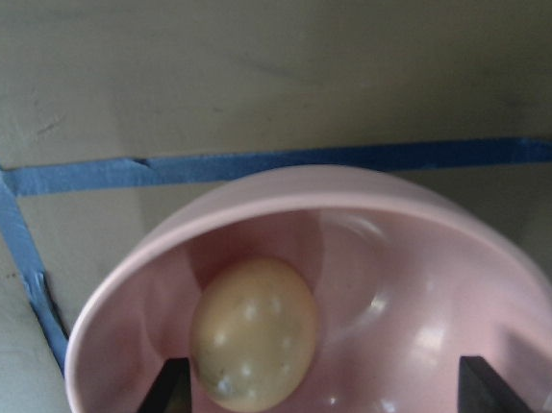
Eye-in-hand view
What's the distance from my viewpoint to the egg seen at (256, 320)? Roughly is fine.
Roughly 14 cm.

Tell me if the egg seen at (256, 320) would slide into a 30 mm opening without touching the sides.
no

